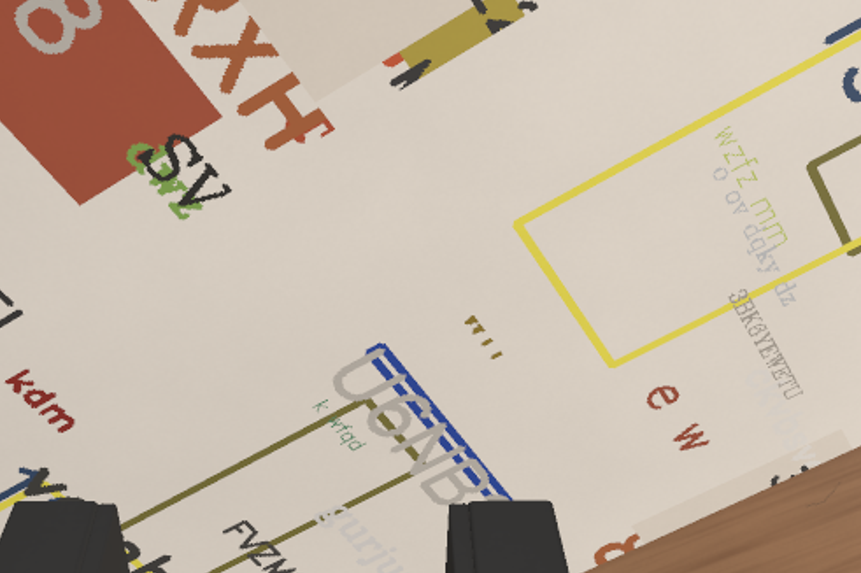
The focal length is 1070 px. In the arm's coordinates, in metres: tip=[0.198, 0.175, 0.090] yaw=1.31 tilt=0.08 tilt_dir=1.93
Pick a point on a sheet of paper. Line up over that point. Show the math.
Sheet of paper: at (342, 153)
Spot straight below the gripper: (290, 257)
Error right in the picture ≈ 0.008 m
Error up in the picture ≈ 0.019 m
Picture right, in the arm's axes = (cos(yaw), sin(yaw)) = (cos(1.31), sin(1.31)) = (0.258, 0.966)
Picture up, in the arm's axes = (-sin(yaw), cos(yaw)) = (-0.966, 0.258)
Move = error right * picture right + error up * picture up = 0.008 * (0.258, 0.966) + 0.019 * (-0.966, 0.258) = (-0.016, 0.013) m
New position = tip + move = (0.198, 0.175) + (-0.016, 0.013) = (0.182, 0.188) m
Length of the move = sqrt((-0.016)^2 + 0.013^2) = 0.021 m
Lined up to begin with (within 0.02 m)? 0.021 >= 0.02, so no
